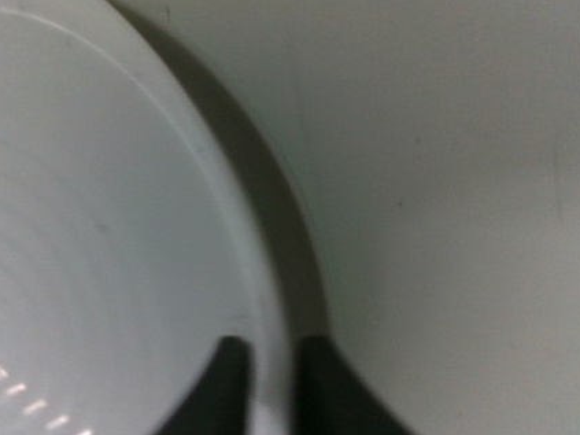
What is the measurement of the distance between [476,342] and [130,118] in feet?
0.30

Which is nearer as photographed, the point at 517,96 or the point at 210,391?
the point at 210,391

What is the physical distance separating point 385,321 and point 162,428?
7.1 centimetres

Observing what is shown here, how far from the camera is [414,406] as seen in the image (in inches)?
5.71

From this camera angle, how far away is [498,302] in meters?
0.14

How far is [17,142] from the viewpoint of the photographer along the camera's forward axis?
0.468 ft

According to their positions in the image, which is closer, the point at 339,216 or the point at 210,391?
the point at 210,391

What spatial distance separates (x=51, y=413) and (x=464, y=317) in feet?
0.33

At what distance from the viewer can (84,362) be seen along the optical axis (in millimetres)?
144

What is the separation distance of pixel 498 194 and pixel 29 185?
107 mm

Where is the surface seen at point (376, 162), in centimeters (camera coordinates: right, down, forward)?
(1.9, -1.2, 14.0)

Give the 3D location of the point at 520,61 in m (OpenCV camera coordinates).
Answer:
(0.048, -0.033, 0.138)

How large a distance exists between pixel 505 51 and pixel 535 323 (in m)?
0.06

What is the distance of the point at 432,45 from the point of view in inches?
5.51

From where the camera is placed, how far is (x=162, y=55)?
14.2cm

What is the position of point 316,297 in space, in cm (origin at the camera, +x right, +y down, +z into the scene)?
(0.6, 1.8, 14.0)

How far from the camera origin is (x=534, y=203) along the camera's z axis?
14.1 centimetres

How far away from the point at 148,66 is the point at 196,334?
0.06 m

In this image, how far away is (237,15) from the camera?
14.7 cm

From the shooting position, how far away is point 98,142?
0.449ft

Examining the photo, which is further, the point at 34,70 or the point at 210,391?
the point at 34,70
